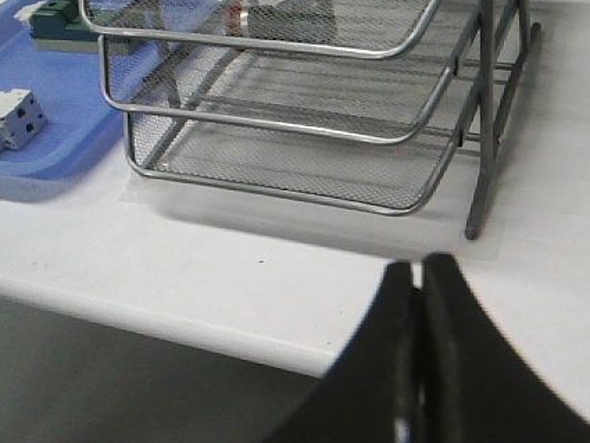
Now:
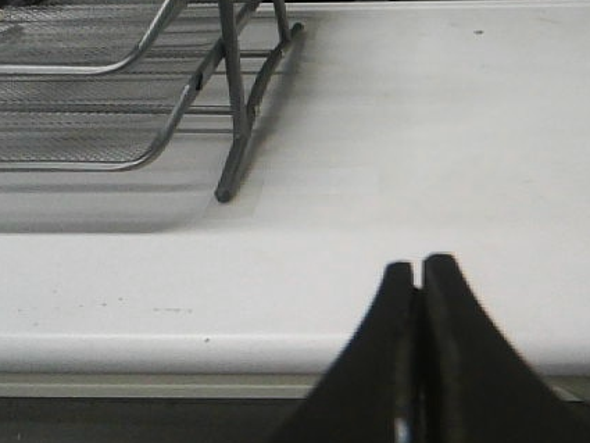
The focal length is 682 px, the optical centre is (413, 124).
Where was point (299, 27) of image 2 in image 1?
[537, 27]
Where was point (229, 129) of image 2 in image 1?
[475, 153]
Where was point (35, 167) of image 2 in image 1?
[325, 202]
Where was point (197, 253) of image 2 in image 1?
hidden
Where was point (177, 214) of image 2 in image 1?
[431, 246]
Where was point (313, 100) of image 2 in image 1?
[550, 124]
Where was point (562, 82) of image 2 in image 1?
out of view
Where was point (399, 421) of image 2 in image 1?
on the gripper
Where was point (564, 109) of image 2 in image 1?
out of view
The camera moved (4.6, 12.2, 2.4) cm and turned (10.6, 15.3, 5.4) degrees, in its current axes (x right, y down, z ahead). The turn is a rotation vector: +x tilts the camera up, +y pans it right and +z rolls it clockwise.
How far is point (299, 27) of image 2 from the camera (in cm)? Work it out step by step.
Match in image 1: (537, 27)
Lens distortion: small
With the camera's turn undone = (537, 27) rotated by (-10.6, -15.3, -5.4) degrees = (349, 152)
Shift in y = 152 - 27 = 125 px
Pixels from centre = 152 - 124 = 28 px
Depth = (focal length × move down - pixels from centre × move ahead) / shift = (682 × 12.2 - 28 × 2.4) / 125 = (8320.4 - 67.2) / 125 = 8253.2 / 125 = 66.0 cm
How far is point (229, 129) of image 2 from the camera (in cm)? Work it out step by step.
Match in image 1: (475, 153)
Lens distortion: small
With the camera's turn undone = (475, 153) rotated by (-10.6, -15.3, -5.4) degrees = (299, 286)
Shift in y = 286 - 129 = 157 px
Pixels from centre = 286 - 124 = 162 px
Depth = (focal length × move down - pixels from centre × move ahead) / shift = (682 × 12.2 - 162 × 2.4) / 157 = (8320.4 - 388.8) / 157 = 7931.6 / 157 = 50.5 cm
